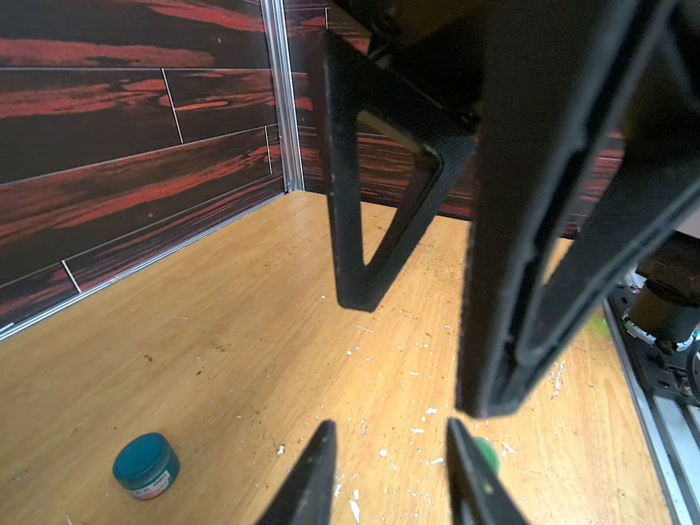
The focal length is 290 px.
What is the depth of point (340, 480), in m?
0.243
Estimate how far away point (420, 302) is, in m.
0.433
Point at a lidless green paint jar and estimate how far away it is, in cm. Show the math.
Pixel: (145, 469)
Endpoints: (128, 443), (165, 489)
Apparent size = √((165 − 128)² + (489 − 443)²) = 59 px
Real size ≈ 4.4 cm
Depth = focal length × real size ÷ apparent size = 290 × 4.4 ÷ 59 = 21.6 cm
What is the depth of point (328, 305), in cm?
41.7
